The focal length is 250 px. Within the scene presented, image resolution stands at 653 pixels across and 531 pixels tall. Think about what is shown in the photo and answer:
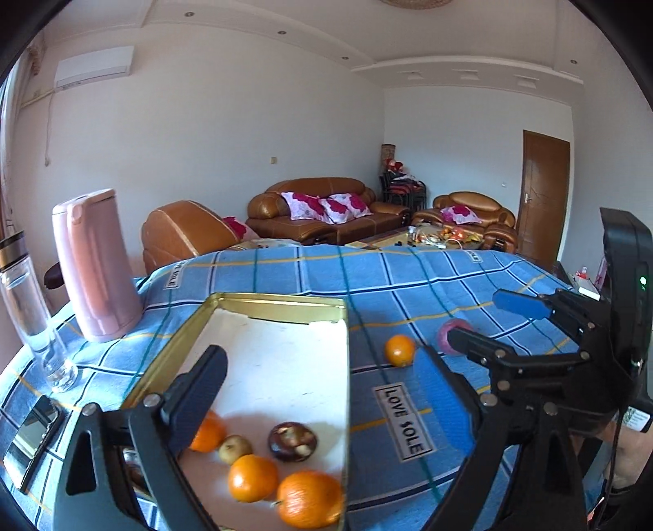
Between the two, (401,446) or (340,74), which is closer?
(401,446)

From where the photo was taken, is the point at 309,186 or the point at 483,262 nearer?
the point at 483,262

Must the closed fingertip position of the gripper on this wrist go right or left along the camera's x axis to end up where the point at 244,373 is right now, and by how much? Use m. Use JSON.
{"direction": "left", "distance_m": 0.084}

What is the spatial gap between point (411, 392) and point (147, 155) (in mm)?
2503

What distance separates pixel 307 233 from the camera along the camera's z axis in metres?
2.175

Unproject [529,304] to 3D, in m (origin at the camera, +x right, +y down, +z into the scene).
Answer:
(0.174, 0.020, 0.151)

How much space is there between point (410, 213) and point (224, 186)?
262.9 centimetres

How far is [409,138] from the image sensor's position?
3.714 metres

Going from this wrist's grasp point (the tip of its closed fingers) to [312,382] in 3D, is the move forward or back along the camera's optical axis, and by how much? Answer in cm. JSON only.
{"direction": "forward", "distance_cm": 12.2}

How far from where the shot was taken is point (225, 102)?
6.494ft

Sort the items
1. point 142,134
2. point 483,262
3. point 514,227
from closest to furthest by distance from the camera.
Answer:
point 483,262
point 142,134
point 514,227

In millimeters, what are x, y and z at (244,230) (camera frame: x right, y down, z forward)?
(-614, -395, 1952)

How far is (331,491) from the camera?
11.1 centimetres

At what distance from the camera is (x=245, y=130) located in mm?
2281

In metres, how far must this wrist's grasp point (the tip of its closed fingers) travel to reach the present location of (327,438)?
0.119

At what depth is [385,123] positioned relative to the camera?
391.9 centimetres

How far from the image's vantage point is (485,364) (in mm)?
121

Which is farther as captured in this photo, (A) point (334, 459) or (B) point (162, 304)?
(B) point (162, 304)

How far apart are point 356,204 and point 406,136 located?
2091 mm

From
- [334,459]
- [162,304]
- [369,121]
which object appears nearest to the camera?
[334,459]

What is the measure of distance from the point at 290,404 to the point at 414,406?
127 millimetres

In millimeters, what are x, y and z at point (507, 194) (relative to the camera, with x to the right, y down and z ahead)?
(2964, -1342, 2938)

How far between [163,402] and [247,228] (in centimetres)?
206.8

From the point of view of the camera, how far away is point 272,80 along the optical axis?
2.223 metres

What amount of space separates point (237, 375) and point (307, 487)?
0.553 ft

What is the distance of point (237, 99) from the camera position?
80.81 inches

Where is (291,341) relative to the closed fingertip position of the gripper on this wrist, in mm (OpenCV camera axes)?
(-36, 45, 183)
